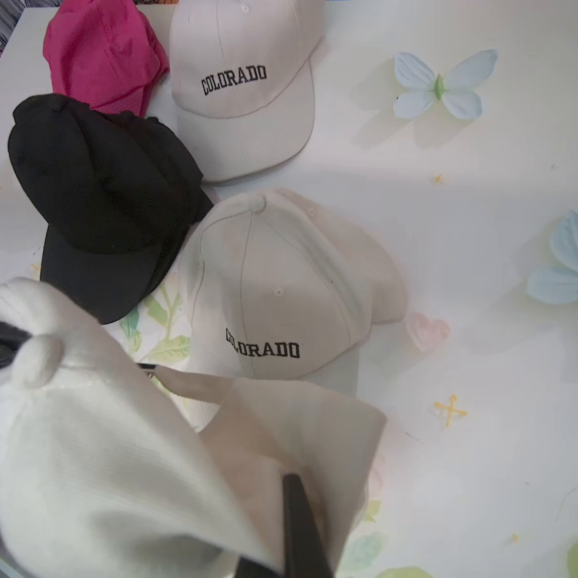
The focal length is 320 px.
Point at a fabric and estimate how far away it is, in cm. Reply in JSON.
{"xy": [242, 46], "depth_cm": 34.2}
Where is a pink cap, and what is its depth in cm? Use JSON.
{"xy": [104, 53], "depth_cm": 42.2}
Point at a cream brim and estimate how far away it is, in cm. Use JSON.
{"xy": [239, 145], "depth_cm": 39.8}
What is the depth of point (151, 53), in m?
0.431
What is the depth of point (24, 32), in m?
0.585
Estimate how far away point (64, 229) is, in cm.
34.9
